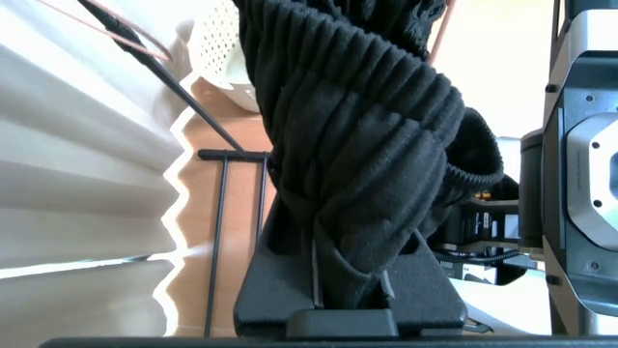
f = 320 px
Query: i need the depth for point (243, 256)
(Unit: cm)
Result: 121.1
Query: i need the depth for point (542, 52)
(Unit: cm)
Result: 129.7
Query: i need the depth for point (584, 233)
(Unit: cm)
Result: 32.3
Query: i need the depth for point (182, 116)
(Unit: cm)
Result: 133.4
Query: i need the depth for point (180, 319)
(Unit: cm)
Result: 119.0
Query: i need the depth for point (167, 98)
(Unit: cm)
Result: 120.3
